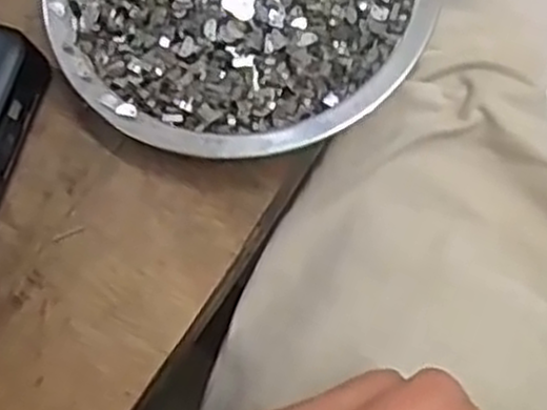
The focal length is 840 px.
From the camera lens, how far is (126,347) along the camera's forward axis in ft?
0.855

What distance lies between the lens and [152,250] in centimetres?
26.6

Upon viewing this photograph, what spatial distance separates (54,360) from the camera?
0.862ft

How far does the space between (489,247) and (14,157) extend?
159mm

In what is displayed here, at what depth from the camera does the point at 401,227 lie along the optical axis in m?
0.281

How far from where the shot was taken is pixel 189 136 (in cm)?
24.6

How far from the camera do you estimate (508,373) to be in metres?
0.265

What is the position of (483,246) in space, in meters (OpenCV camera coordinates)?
(0.070, 0.014, 0.276)

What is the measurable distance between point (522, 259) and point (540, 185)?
26 mm

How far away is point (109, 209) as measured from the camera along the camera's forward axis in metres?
0.273

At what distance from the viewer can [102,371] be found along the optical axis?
25.9cm

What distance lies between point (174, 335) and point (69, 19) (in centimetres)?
10.4

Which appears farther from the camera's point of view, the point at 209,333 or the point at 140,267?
the point at 209,333

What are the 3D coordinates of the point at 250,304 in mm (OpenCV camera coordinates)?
(-8, 35, 307)

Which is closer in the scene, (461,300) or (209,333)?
(461,300)

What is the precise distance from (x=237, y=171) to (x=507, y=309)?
3.87 inches

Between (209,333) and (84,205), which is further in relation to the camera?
(209,333)

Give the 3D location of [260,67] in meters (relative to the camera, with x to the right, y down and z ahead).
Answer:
(-0.004, -0.043, 0.256)

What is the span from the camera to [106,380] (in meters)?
0.258

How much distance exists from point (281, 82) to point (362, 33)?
3.2 centimetres

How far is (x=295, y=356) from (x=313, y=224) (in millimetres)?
46
